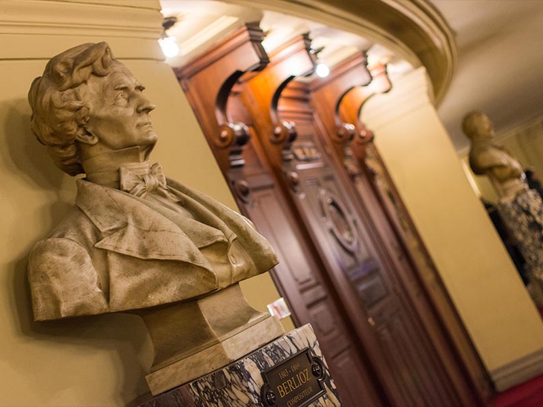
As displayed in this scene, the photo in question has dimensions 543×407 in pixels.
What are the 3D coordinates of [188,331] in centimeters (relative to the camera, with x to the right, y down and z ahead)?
(-24, 36, 215)

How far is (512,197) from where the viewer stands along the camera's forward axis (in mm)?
7006

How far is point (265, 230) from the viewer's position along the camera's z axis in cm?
439

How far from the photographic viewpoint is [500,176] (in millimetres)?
7081

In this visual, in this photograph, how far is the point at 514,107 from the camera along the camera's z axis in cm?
1387

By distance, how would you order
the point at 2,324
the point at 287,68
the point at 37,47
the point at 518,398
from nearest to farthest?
the point at 2,324 < the point at 37,47 < the point at 287,68 < the point at 518,398

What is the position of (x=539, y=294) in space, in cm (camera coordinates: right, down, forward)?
(415, 141, 1169)

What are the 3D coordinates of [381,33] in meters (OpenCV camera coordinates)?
(0.85, -1.30, 5.81)

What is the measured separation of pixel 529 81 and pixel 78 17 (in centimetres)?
986

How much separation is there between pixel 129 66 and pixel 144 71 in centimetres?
8

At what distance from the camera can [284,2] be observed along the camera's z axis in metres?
4.20

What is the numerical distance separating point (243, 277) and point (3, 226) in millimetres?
707

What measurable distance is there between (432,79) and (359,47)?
98.7 inches

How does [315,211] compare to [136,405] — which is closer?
[136,405]

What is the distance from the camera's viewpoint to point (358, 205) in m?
5.96

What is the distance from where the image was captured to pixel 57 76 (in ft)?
7.01

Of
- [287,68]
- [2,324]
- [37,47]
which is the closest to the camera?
[2,324]

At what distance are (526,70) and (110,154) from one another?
9.13 meters

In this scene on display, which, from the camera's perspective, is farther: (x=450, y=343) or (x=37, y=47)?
(x=450, y=343)

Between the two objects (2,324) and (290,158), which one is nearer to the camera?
(2,324)

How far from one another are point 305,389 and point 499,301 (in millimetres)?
5271

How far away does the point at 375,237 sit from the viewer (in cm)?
595

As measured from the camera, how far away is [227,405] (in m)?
2.02
